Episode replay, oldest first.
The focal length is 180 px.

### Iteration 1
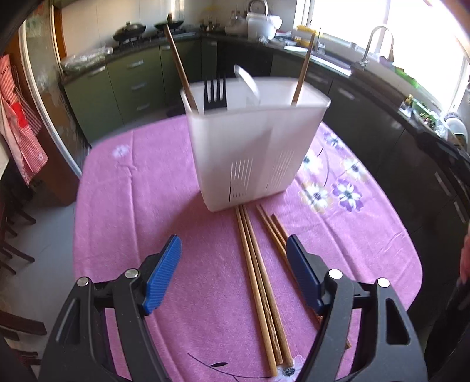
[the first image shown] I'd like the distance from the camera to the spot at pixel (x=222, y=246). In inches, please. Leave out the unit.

9.0


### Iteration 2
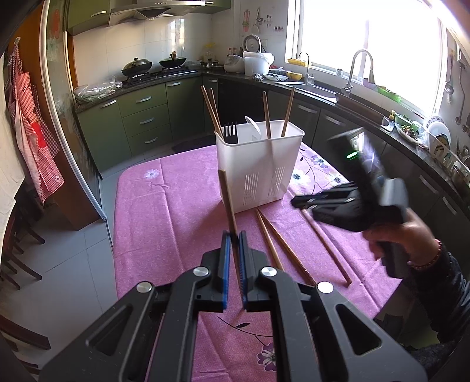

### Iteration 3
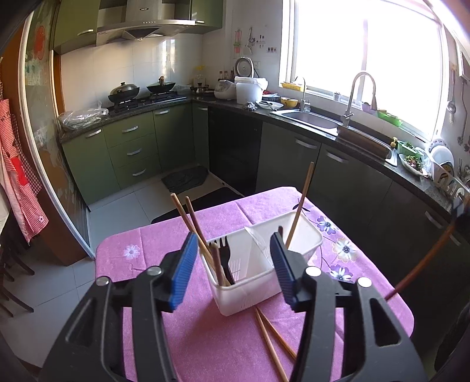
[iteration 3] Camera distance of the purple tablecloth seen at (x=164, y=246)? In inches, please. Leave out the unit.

14.5

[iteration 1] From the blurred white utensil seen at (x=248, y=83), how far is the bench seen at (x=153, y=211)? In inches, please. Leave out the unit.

8.4

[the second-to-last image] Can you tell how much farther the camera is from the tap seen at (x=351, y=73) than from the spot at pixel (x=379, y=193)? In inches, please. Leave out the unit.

27.3

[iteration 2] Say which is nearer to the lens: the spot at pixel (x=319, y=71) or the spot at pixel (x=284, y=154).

spot at pixel (x=284, y=154)

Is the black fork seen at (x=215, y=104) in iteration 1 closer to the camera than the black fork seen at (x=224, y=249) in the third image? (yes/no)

yes

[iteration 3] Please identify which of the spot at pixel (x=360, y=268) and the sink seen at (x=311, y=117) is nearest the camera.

spot at pixel (x=360, y=268)

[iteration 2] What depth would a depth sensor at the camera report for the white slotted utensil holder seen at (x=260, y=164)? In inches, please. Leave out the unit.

11.3

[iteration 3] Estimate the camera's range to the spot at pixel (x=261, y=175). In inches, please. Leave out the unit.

49.6

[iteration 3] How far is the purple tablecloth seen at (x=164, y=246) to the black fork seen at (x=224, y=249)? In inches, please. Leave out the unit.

8.4

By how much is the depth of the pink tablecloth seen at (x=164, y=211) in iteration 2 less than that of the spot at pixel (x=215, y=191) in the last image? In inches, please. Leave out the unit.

52.4

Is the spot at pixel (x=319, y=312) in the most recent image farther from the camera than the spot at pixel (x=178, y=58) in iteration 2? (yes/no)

no

